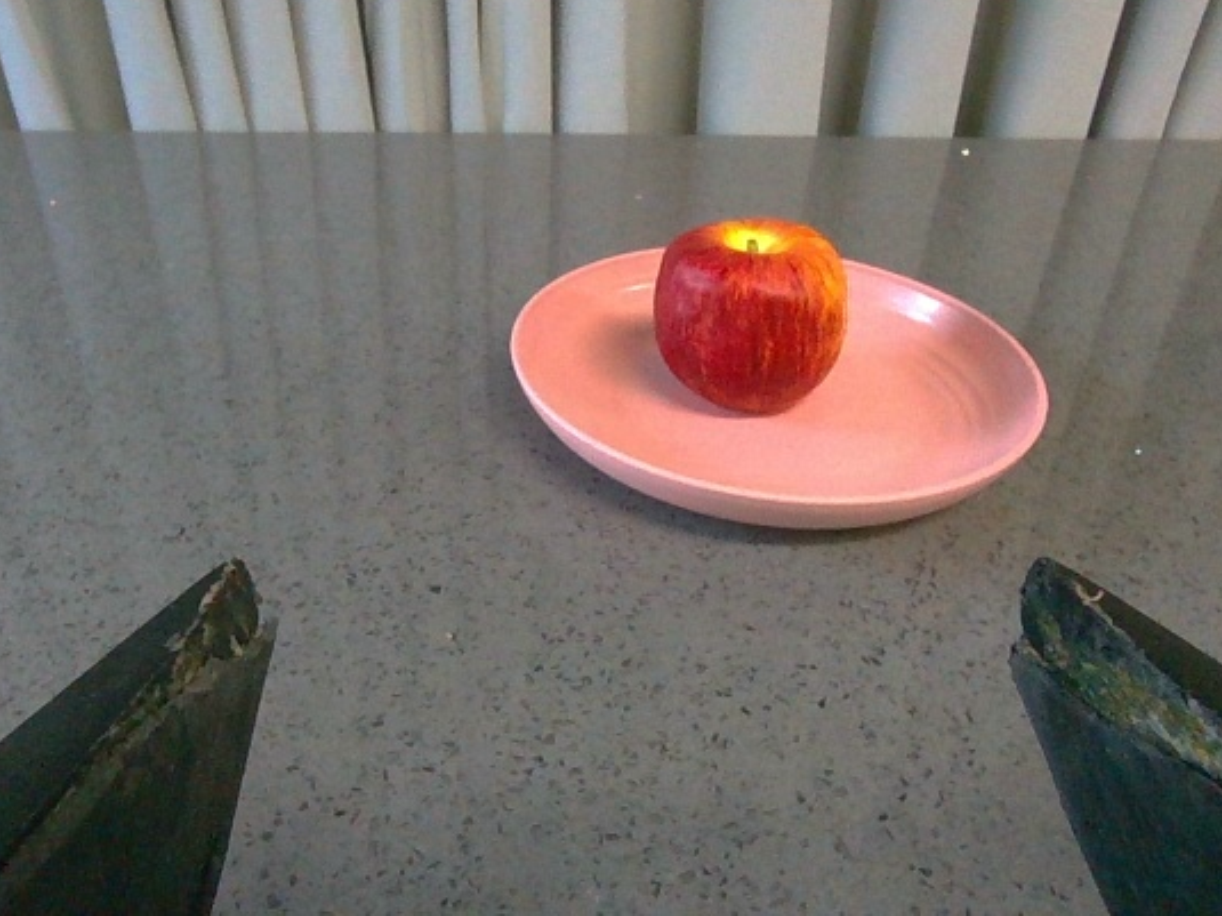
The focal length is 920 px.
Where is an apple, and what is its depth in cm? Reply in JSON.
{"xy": [750, 318], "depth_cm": 31.0}
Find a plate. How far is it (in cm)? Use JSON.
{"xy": [930, 451], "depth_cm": 32.6}
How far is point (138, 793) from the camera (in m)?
0.074
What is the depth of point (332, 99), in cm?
69.9
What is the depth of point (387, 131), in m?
0.716
